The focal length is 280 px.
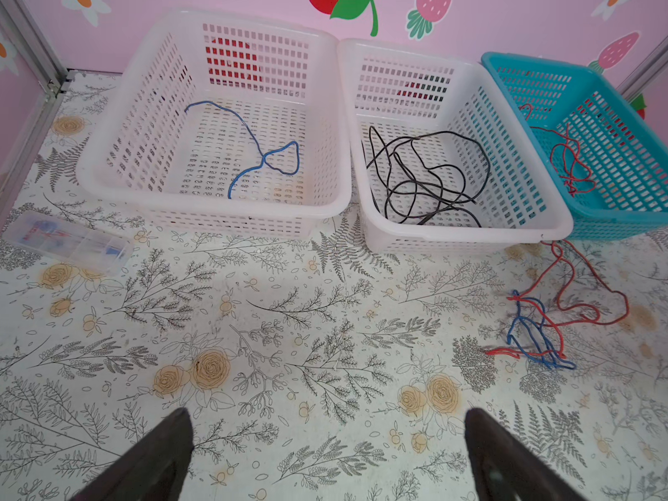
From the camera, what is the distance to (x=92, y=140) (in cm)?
27.9

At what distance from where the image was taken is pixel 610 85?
0.541 m

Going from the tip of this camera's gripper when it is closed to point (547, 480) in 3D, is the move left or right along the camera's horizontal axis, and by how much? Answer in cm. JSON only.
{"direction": "right", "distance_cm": 5.0}

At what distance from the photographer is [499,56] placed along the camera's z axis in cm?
52.5

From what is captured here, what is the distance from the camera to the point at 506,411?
12.58 inches

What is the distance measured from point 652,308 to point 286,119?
0.649 meters

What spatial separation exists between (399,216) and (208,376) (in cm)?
31.6

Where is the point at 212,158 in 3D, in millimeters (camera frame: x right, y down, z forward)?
(-184, -129, 426)

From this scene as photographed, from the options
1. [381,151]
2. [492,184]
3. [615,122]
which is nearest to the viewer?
[492,184]

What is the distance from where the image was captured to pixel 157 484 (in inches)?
2.82

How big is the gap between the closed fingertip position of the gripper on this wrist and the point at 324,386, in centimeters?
22.6

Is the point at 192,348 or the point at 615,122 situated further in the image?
the point at 615,122

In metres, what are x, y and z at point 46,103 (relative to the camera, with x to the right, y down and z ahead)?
(-0.473, -0.226, 0.467)

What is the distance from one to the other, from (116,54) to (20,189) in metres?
0.273

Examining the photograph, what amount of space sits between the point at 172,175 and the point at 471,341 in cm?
45.0

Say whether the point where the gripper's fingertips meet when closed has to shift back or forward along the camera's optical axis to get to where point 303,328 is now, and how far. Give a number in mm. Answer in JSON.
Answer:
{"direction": "forward", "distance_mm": 236}

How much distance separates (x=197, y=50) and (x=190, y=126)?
0.116 metres

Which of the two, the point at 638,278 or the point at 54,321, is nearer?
the point at 54,321

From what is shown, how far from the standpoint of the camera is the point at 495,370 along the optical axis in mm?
342

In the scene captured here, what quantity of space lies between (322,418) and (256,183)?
305 millimetres

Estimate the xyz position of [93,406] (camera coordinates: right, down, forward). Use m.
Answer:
(-0.230, 0.139, 0.259)

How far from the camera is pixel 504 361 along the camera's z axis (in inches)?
13.74

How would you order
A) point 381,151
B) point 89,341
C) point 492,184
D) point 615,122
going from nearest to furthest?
1. point 89,341
2. point 492,184
3. point 381,151
4. point 615,122

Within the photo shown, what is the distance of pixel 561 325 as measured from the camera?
38.9 centimetres

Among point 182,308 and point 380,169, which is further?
point 380,169

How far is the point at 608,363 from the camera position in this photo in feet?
1.226

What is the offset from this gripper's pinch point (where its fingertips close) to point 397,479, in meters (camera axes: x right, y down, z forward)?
(0.065, 0.159, 0.178)
